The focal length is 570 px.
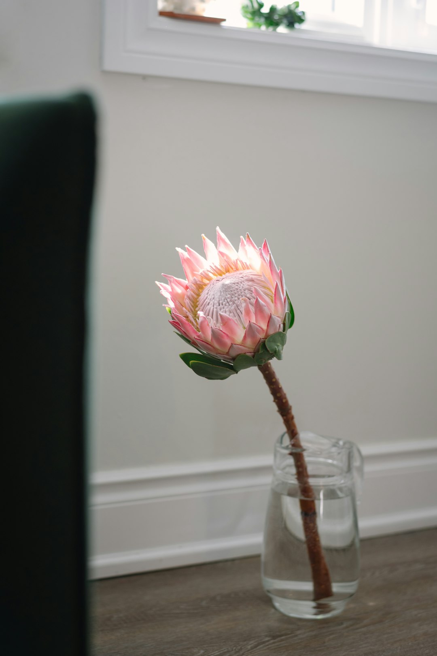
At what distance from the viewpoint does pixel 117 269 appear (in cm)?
105

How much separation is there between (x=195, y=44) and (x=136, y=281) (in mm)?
444

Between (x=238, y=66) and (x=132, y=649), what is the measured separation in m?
1.01

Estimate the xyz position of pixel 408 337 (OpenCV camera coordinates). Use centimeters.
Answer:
(43, 2, 127)

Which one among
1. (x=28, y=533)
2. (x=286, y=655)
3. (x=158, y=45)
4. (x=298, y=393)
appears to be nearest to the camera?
(x=28, y=533)

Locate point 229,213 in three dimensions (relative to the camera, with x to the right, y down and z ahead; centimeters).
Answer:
(2, -22, 111)

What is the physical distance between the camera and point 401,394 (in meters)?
1.27

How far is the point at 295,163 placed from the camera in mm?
1148

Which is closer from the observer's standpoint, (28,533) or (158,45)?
(28,533)

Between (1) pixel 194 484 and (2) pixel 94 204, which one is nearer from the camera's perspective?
(2) pixel 94 204

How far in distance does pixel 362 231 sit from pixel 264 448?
19.9 inches

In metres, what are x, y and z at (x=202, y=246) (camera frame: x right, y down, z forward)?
(-0.03, -0.16, 1.10)

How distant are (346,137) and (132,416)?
2.35 ft

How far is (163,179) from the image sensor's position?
106 cm

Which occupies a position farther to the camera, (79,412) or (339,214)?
(339,214)

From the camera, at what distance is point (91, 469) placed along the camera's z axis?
263 millimetres

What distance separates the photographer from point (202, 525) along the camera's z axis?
113 centimetres

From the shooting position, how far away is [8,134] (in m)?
0.24

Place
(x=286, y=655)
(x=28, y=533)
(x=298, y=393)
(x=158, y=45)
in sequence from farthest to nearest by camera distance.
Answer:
1. (x=298, y=393)
2. (x=158, y=45)
3. (x=286, y=655)
4. (x=28, y=533)

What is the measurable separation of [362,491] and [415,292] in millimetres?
454

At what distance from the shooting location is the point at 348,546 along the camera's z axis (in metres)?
0.91

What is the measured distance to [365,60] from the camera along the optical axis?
1157mm

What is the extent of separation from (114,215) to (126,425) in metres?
0.40
